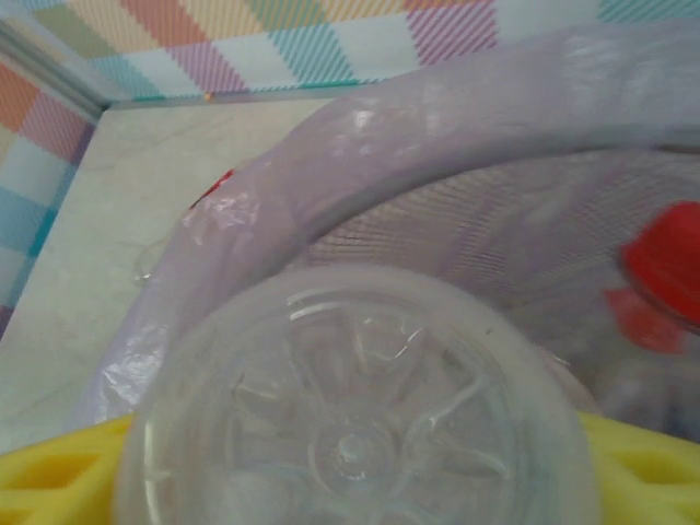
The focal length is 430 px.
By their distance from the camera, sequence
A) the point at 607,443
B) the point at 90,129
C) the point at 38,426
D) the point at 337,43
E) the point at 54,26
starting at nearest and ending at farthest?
the point at 607,443, the point at 337,43, the point at 38,426, the point at 54,26, the point at 90,129

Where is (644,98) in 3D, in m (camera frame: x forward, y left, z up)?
(0.103, -0.072, 0.040)

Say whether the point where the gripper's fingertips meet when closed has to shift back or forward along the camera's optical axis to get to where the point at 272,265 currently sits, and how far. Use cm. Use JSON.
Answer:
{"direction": "forward", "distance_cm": 4.2}

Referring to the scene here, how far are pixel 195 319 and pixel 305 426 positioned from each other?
2.41 inches

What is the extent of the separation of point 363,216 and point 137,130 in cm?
66.9

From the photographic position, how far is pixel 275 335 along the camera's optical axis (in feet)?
0.291

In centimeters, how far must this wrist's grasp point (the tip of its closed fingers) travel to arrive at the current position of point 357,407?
1.3

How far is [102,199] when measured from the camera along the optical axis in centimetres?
65.4

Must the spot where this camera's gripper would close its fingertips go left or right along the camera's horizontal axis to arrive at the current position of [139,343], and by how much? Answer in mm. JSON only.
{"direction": "left", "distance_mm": 60}

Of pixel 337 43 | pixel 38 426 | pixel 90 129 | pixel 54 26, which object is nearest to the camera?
pixel 337 43

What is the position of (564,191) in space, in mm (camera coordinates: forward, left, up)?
(123, -63, 21)

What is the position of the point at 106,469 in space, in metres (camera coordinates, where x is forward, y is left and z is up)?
(0.065, 0.037, -0.032)

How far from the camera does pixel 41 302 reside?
629 millimetres

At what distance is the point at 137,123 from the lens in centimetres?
68.7

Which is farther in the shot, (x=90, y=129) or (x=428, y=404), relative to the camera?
(x=90, y=129)

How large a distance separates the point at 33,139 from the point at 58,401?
43.3 cm

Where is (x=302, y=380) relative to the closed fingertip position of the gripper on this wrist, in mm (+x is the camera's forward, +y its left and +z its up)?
(-8, 10, 12)

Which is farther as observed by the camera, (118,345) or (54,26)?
(54,26)

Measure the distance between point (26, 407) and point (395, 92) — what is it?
0.676 meters

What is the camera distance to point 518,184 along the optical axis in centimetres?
12.4

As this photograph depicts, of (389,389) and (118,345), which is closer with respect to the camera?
(389,389)

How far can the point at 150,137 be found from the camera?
660mm

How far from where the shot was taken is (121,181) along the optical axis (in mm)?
650

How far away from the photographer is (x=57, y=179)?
0.740 m

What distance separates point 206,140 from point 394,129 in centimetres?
55.2

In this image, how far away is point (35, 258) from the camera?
721 mm

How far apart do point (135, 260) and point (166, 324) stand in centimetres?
51.3
